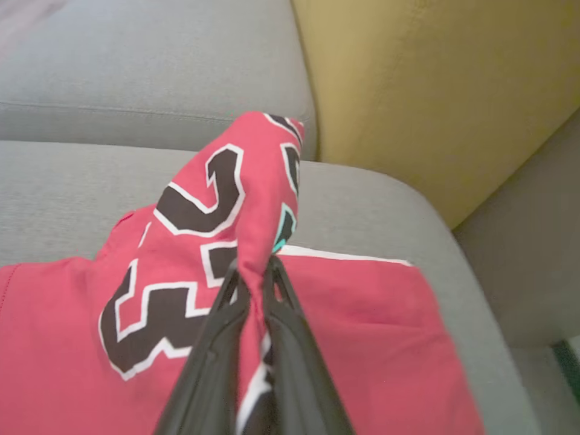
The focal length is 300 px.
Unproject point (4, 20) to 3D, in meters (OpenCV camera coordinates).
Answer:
(-1.361, -0.959, 1.277)

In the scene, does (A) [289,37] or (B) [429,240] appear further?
(A) [289,37]

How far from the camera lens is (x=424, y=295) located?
10.33 inches

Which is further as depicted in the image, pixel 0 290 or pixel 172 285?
pixel 0 290

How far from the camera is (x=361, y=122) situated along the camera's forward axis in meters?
0.435

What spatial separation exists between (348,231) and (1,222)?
1.081ft

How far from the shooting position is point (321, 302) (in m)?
0.227

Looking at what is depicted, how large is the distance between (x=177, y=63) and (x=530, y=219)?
0.612 metres

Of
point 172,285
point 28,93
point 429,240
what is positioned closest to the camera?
point 172,285

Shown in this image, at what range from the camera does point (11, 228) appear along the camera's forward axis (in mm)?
226

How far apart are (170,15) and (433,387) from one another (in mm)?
782

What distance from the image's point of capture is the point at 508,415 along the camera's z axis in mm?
242

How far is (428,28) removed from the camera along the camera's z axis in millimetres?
344

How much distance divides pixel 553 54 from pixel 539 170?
17.5cm

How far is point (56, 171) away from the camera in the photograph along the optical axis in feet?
0.954

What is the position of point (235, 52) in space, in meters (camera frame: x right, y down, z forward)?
(-0.105, -0.315, 0.584)

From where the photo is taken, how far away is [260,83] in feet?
1.772
